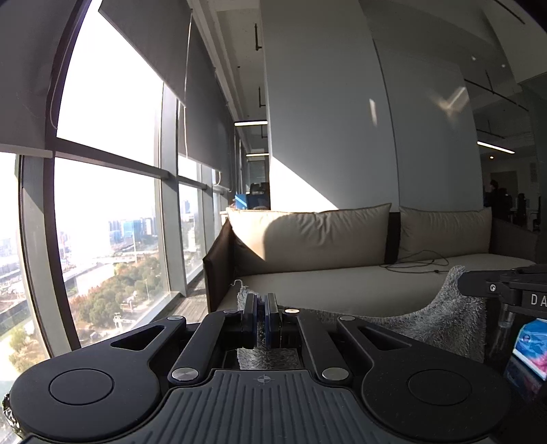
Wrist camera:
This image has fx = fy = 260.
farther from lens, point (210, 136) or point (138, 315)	point (210, 136)
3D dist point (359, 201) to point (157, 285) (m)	1.9
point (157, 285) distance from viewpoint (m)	2.2
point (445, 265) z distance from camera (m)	1.2
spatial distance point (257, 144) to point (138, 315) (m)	4.6
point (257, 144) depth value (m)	5.4
